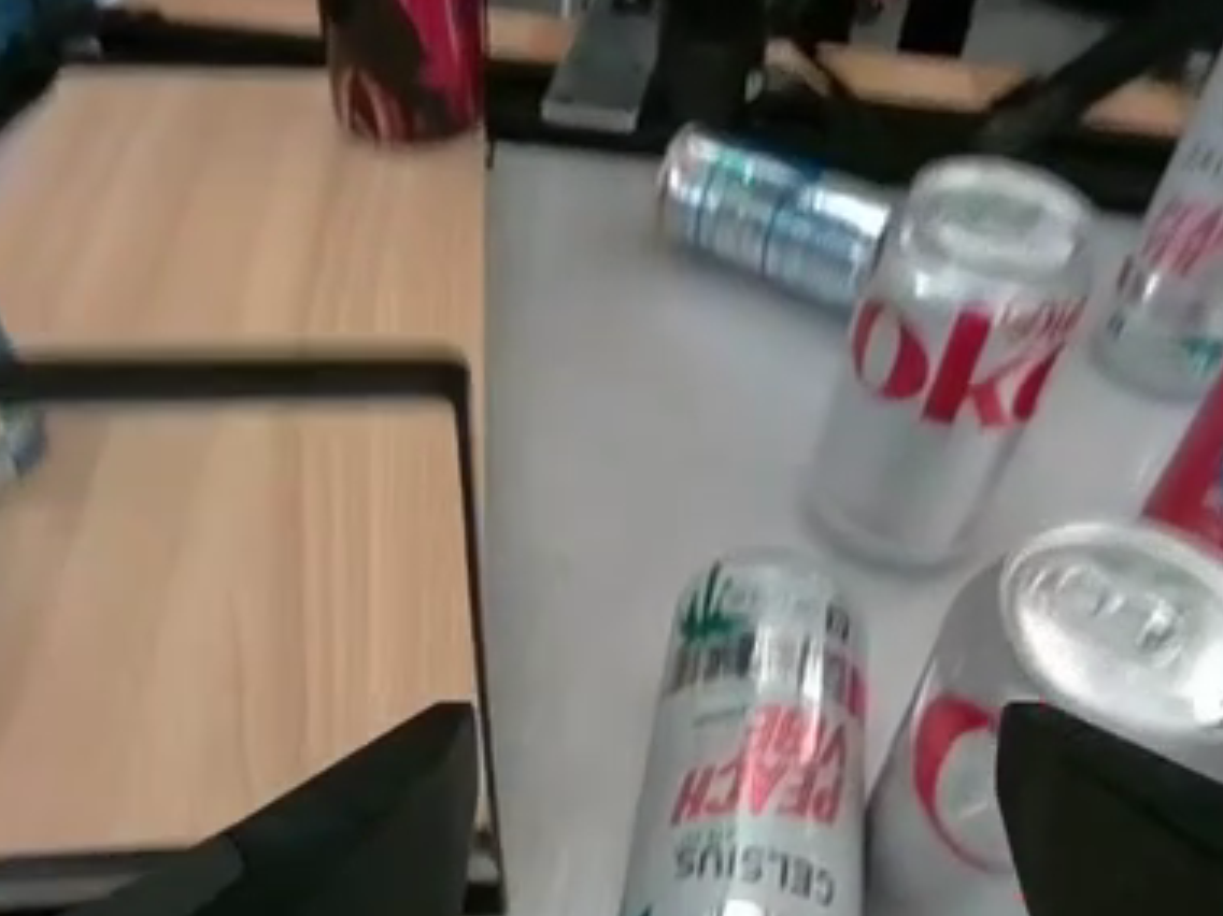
For a grab at the centre of this view, which way would the grab be too far relative to the Diet Coke at (982, 278), right or left? Left.
Tapping the Diet Coke at (982, 278) on its left edge sends it which way, away from the centre or toward the centre of the image? Away from the centre.
